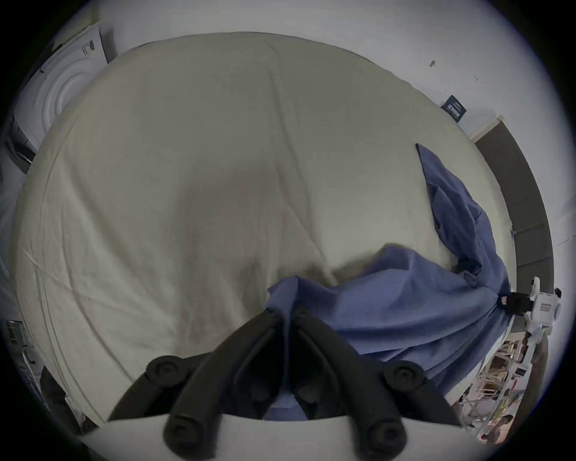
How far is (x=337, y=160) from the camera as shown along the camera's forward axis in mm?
154

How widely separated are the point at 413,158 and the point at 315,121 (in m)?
0.162

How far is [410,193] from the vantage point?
16.9cm

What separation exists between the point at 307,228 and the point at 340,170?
0.228 feet

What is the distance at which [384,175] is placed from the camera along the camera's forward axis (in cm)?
16.5

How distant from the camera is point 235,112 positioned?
147 mm

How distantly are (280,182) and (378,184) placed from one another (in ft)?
0.342

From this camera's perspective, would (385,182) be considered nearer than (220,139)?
No

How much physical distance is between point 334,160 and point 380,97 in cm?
26.5

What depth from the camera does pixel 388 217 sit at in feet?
0.492

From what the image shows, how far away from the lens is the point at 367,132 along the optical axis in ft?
0.598

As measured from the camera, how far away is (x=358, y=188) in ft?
0.493

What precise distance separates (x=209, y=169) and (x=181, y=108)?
11.0 cm

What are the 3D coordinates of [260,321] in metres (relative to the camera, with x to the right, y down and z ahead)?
(-0.015, 0.048, 0.083)

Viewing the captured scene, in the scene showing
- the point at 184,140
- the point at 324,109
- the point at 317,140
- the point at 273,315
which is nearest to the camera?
the point at 273,315

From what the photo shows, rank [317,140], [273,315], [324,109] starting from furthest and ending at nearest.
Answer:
[324,109]
[317,140]
[273,315]

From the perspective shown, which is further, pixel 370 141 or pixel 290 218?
pixel 370 141

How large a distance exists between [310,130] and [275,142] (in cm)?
4.5

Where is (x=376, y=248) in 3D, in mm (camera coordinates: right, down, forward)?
(78, 15, 138)

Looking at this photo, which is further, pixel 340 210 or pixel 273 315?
pixel 340 210

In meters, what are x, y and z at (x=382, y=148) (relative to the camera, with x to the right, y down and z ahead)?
(0.120, -0.105, 0.179)

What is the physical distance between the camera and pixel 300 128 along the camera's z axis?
15.6 cm

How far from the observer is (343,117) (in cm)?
18.0
